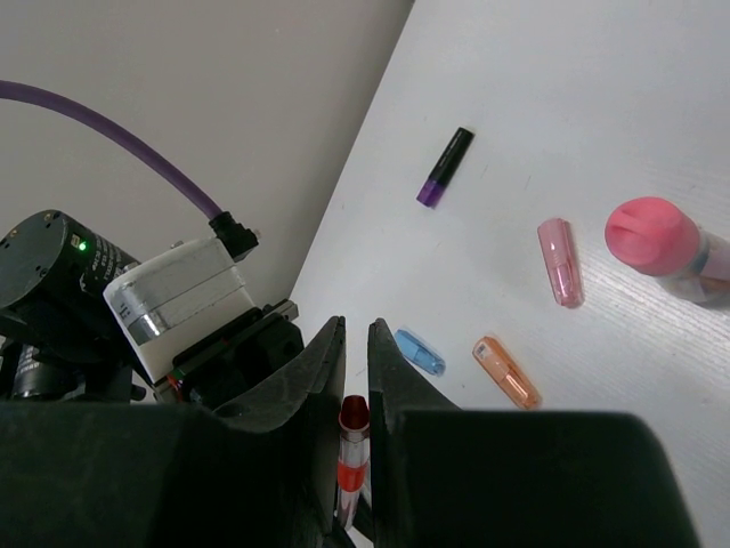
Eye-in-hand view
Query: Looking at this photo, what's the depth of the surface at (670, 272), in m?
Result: It's 0.264 m away.
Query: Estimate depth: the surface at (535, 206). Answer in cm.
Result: 45.9 cm or so.
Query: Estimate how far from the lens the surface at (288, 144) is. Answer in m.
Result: 0.761 m from the camera.
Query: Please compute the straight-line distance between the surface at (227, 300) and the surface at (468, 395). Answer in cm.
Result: Best guess: 33.6 cm.
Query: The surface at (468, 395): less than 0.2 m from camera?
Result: no
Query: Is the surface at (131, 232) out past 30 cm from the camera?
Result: yes
